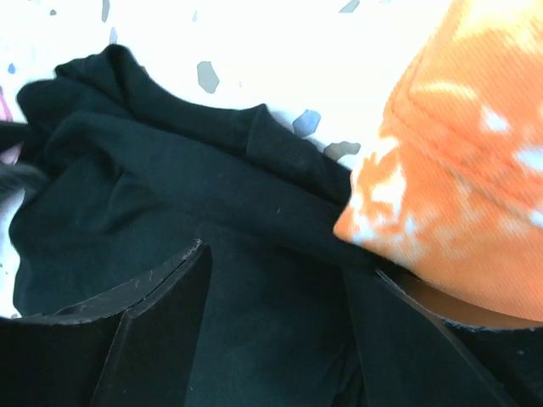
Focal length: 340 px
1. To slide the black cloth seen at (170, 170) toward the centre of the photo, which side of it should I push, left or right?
left
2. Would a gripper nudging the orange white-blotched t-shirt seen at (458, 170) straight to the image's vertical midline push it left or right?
left
